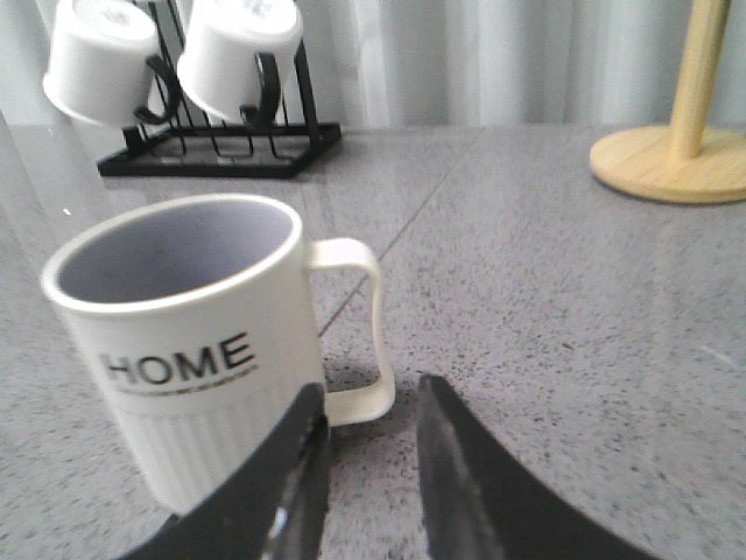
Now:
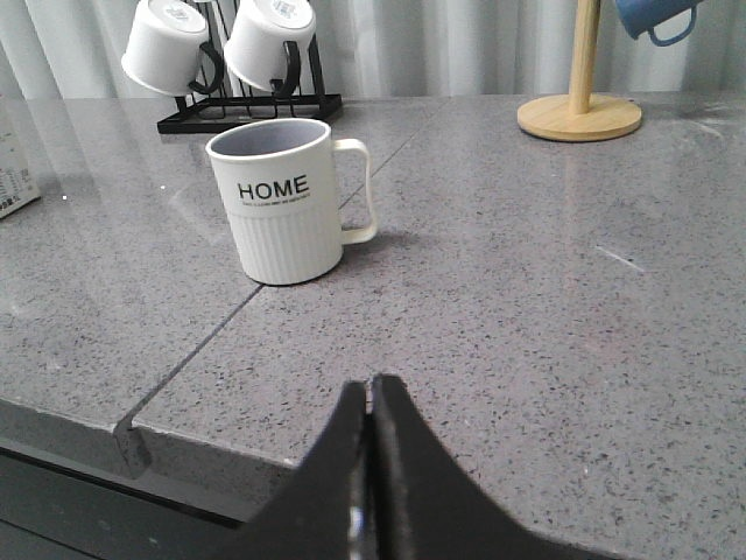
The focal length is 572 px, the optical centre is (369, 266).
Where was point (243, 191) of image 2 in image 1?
[113, 369]
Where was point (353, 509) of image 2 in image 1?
on the gripper
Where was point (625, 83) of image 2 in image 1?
[723, 105]
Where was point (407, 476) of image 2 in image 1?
on the gripper
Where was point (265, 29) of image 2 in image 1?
[230, 38]
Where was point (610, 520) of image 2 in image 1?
out of view
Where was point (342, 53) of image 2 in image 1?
[340, 66]
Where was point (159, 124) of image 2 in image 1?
[99, 165]
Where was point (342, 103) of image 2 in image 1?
[340, 134]
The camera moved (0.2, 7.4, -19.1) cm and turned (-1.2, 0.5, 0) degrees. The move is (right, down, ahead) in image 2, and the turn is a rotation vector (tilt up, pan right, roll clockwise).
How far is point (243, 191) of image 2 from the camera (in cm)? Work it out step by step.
In image 1: (113, 369)
Lens distortion: small
With the camera's turn undone = (113, 369) rotated by (1.2, -0.5, 0) degrees = (108, 357)
Parallax in y = 357 - 191 = 166 px
Pixels from centre = 357 - 266 = 91 px
Depth = (focal length * move down - pixels from centre * move ahead) / parallax = (572 * 7.4 - 91 * (-19.1)) / 166 = (4232.8 - (-1738.1)) / 166 = 5970.9 / 166 = 36.0 cm
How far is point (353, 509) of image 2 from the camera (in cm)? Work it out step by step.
In image 1: it moves with the camera, so can't triangulate
Estimated depth ~ 7.0 cm
